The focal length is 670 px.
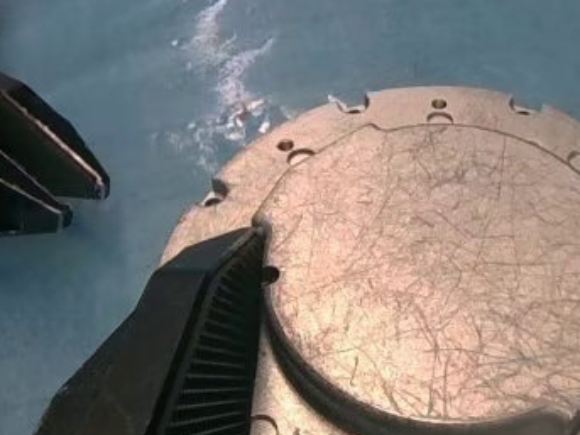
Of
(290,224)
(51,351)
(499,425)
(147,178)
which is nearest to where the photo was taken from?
(499,425)

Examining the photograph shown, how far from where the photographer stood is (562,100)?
7.17 inches

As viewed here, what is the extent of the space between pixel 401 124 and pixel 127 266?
75 millimetres

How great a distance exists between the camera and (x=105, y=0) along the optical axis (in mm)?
230

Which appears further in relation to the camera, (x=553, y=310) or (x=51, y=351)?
(x=51, y=351)

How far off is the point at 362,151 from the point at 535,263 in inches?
1.38

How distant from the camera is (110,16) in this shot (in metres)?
0.225

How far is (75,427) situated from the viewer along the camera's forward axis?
0.214 ft

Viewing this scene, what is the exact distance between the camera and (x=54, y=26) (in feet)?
0.735

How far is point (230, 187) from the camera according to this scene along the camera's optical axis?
118 millimetres

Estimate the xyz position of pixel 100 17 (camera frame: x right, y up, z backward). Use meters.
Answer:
(-0.062, 0.066, -0.225)

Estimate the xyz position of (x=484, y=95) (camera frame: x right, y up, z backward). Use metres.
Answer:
(0.038, 0.024, -0.126)

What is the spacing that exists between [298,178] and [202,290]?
1.37 inches

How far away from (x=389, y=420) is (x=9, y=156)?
0.101m

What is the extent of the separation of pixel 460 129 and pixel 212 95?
0.100 meters

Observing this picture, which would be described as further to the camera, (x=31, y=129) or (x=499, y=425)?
(x=31, y=129)

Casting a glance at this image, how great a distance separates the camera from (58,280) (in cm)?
16.1

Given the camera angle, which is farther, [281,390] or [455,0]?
[455,0]

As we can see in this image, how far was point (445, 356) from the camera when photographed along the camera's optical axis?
3.37 inches

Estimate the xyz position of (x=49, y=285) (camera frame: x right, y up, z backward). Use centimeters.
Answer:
(-5.4, -1.5, -16.1)

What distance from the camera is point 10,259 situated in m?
0.166

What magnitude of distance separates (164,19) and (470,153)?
0.144 meters

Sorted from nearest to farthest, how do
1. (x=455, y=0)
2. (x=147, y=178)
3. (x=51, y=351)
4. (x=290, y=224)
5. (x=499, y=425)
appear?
(x=499, y=425), (x=290, y=224), (x=51, y=351), (x=147, y=178), (x=455, y=0)
